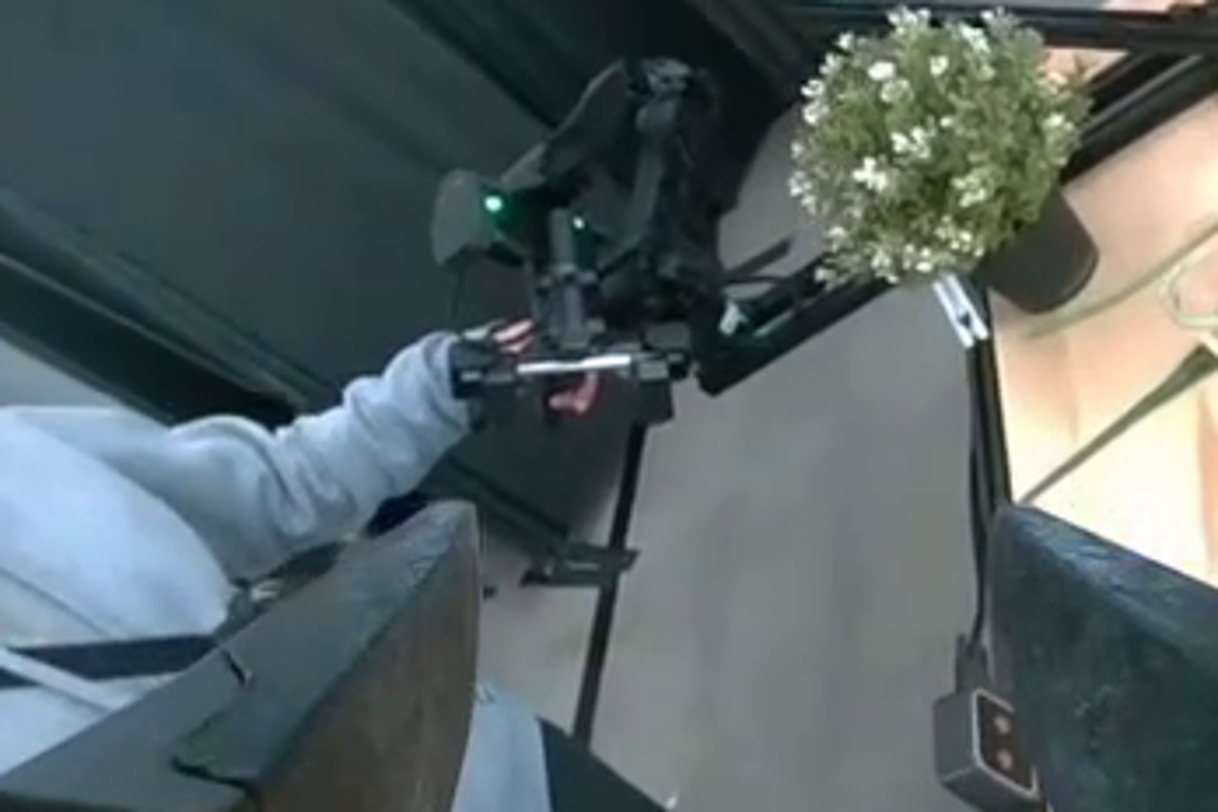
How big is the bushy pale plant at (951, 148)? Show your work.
Actual size ~ 16.4 cm
Edge pixels: (796, 136), (1068, 158)
Size in pixels = sqrt((1068 - 796)**2 + (158 - 136)**2) = 273 px
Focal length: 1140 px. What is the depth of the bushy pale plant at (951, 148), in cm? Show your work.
Depth = focal length * actual size / size in pixels = 1140 * 16.4 / 273 = 68.5 cm
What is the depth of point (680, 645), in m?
2.300
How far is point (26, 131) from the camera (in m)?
2.278
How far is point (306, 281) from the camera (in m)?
2.537
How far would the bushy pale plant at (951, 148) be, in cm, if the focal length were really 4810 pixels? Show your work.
Depth = focal length * actual size / size in pixels = 4810 * 16.4 / 273 = 289.0 cm
